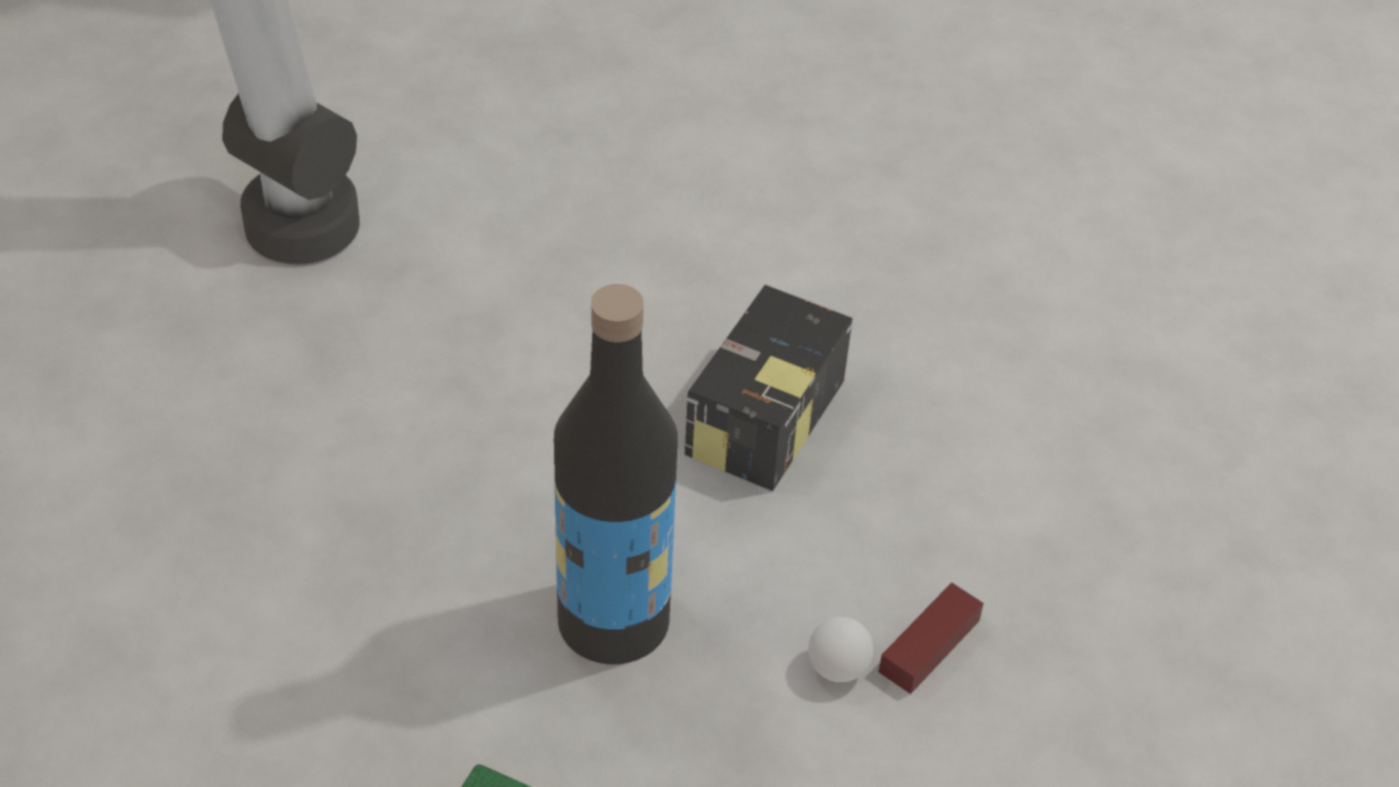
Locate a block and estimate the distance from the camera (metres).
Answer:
[930,637], 1.338 metres

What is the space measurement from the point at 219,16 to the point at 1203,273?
0.786 meters

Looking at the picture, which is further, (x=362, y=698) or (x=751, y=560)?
(x=751, y=560)

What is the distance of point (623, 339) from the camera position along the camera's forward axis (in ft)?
3.755

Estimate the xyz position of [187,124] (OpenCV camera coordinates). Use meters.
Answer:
(-0.429, -0.226, 1.693)

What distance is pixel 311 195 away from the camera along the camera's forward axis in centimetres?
153.7

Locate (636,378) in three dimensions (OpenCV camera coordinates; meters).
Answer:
(-0.037, -0.009, 1.174)

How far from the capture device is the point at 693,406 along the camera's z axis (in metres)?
1.423

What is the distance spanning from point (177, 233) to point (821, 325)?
528mm

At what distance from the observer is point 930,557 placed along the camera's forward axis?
1410 millimetres

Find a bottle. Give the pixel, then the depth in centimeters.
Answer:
[615, 494], 120.9 centimeters

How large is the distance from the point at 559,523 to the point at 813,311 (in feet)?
1.000

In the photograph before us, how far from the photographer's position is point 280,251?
61.82 inches

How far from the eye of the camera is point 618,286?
45.36 inches

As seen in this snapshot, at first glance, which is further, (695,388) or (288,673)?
(695,388)

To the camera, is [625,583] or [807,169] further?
[807,169]

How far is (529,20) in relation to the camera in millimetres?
1807

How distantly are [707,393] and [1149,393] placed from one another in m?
0.352

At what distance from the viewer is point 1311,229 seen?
1658mm
